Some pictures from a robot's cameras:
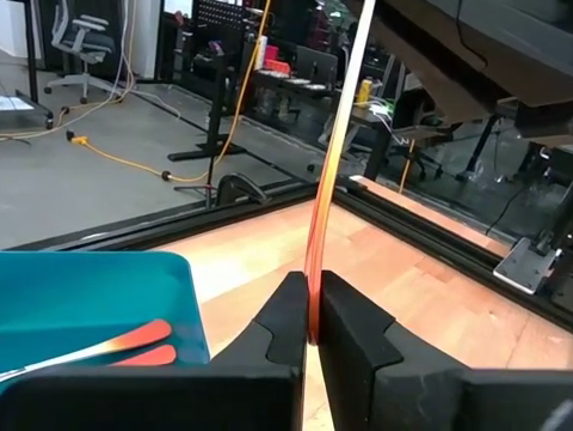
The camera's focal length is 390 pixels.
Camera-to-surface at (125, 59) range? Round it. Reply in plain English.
It's 4.3m away.
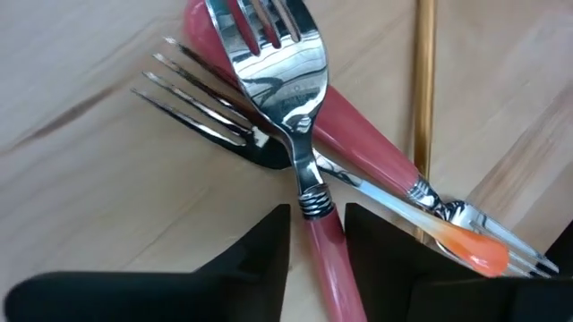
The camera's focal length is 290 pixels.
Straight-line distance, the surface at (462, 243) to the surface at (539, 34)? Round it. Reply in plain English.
approx 0.1m
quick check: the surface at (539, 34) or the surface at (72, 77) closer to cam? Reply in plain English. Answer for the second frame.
The surface at (72, 77) sits closer.
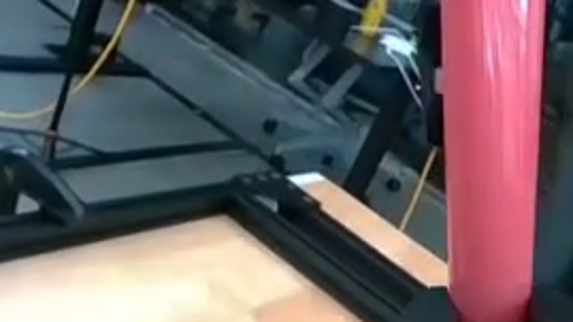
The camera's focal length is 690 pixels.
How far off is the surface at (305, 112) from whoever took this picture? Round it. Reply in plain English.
3.5m, roughly.
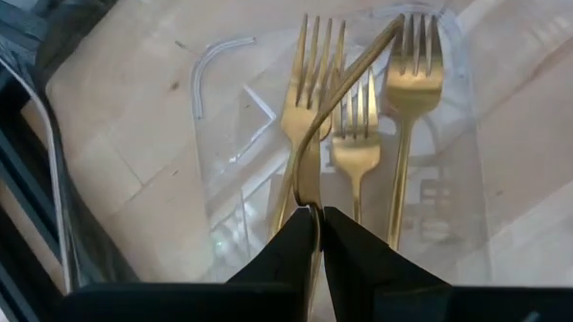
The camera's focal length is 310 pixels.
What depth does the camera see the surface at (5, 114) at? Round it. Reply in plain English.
About 0.2m from the camera.
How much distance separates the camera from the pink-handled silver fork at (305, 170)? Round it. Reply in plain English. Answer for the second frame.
Estimated at 0.1m.
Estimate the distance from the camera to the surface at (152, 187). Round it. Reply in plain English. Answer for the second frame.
Roughly 0.1m.
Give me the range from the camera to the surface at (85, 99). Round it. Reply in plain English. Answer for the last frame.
The surface at (85, 99) sits about 0.2m away.
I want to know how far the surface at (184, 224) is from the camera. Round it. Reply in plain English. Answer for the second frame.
It's roughly 0.1m from the lens.
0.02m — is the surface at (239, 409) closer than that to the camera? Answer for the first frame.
no
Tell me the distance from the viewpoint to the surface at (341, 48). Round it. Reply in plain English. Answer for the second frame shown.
Roughly 0.1m from the viewpoint.
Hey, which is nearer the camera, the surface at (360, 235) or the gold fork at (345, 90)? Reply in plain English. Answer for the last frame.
the surface at (360, 235)
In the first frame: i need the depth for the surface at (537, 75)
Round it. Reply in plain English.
Close to 0.1m.
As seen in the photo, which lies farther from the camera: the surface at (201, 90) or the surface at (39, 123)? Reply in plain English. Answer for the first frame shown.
The surface at (201, 90) is farther.
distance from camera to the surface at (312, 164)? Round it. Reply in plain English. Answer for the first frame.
The surface at (312, 164) sits about 3.5m away.
